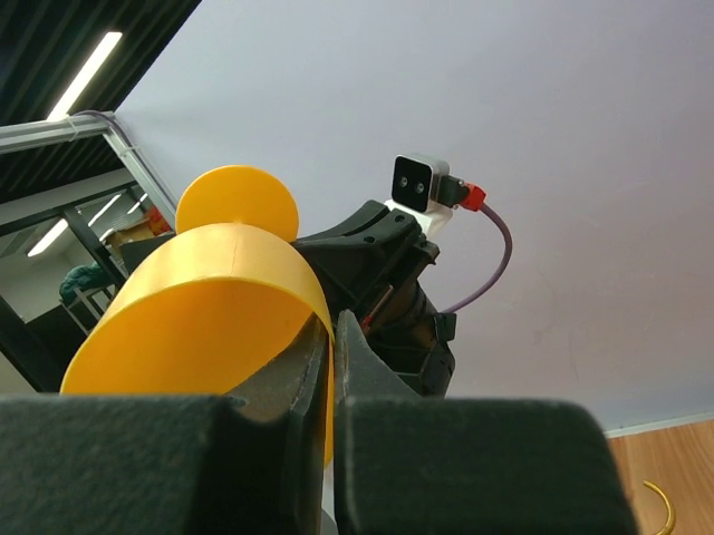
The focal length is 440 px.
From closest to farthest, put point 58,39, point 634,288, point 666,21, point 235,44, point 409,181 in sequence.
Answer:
point 409,181 < point 666,21 < point 634,288 < point 235,44 < point 58,39

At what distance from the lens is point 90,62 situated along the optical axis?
2.636 m

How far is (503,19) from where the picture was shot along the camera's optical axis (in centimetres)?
55.5

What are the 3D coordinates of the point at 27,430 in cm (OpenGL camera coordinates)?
(-2.4, -1.2, -3.2)

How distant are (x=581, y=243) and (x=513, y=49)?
0.956 feet

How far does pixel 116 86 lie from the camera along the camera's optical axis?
10.104 feet

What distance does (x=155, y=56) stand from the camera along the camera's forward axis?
3039 millimetres

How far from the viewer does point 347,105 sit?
0.676 meters

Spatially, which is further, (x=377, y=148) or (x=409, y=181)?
(x=377, y=148)

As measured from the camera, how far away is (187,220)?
0.249 meters

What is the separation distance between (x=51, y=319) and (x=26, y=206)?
1.110 meters

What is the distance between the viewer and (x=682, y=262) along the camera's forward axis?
1.973ft

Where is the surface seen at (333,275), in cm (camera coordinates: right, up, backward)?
(-1.4, -0.8, -29.6)

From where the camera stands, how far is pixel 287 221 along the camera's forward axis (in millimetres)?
267

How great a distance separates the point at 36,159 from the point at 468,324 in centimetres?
388.2

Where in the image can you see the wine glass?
(212, 301)

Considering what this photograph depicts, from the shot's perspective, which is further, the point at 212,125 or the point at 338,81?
the point at 212,125

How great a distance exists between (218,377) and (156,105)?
78.8 centimetres
